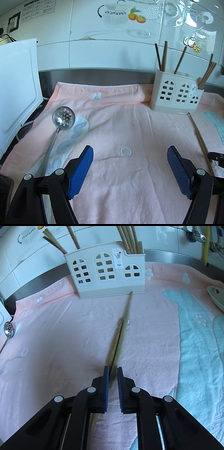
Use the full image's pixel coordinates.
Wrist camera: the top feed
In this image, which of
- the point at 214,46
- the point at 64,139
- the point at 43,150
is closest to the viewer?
the point at 43,150

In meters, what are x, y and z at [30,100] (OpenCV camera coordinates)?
(-0.272, -0.039, 0.332)

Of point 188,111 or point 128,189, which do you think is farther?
point 188,111

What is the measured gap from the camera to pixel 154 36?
0.360m

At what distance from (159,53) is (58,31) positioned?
15.61 inches

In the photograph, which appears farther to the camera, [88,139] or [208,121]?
[208,121]

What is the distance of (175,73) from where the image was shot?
0.333 metres

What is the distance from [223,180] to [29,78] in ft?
1.518

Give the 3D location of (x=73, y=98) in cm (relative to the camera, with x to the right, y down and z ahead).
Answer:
(-14.5, -5.0, 43.4)

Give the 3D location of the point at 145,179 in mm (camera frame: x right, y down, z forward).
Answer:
(59, 127, 198)

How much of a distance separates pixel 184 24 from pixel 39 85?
58.7 centimetres

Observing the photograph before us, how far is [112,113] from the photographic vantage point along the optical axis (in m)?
0.378

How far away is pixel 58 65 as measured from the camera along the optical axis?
0.425 meters

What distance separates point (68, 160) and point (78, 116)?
6.24 inches

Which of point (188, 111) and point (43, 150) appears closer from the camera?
point (43, 150)

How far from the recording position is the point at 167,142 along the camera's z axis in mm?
278

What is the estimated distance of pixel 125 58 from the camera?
1.353 feet

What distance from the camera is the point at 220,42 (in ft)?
1.040

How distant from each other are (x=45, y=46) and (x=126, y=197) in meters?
0.539

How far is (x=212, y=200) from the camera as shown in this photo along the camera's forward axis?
12.8 cm

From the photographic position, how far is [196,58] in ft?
1.266

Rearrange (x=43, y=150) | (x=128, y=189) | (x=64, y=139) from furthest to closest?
(x=64, y=139)
(x=43, y=150)
(x=128, y=189)

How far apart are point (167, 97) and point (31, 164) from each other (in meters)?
0.435
